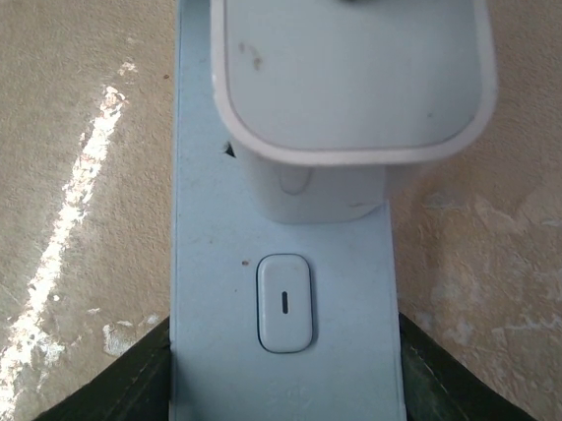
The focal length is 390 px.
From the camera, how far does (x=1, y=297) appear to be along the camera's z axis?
102mm

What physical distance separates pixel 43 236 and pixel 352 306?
0.09 metres

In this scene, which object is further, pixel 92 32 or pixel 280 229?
pixel 92 32

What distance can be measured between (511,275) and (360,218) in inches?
2.17

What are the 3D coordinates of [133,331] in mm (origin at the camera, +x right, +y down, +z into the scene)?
(-38, 31, 100)

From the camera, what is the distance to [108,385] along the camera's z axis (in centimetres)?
6.3

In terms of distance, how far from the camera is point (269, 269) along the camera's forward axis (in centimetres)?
7.4

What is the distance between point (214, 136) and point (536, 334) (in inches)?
3.76

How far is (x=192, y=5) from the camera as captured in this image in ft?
0.27

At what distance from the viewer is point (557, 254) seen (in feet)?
0.34

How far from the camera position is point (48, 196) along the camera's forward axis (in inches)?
4.18

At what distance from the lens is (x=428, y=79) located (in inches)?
1.43

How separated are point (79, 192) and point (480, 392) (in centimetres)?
10.4

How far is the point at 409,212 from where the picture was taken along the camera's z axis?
105 mm

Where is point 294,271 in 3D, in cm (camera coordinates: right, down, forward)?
(0.3, 1.2, 7.3)

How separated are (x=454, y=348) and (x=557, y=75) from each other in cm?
8.5

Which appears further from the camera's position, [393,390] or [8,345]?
[8,345]

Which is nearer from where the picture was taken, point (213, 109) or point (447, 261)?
point (213, 109)

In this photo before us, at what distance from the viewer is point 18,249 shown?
0.10m

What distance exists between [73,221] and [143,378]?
57mm

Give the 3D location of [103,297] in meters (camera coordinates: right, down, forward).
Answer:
(-0.047, 0.023, 0.102)
